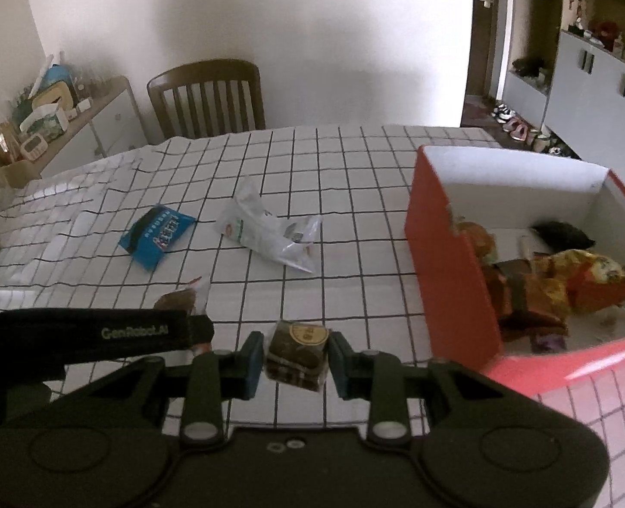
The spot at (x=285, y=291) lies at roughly 12.4 inches from the camera.
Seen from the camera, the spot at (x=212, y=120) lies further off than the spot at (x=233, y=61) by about 8.3 inches.
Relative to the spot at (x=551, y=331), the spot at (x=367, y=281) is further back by 4.0 inches.
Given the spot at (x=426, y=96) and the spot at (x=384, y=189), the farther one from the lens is the spot at (x=426, y=96).
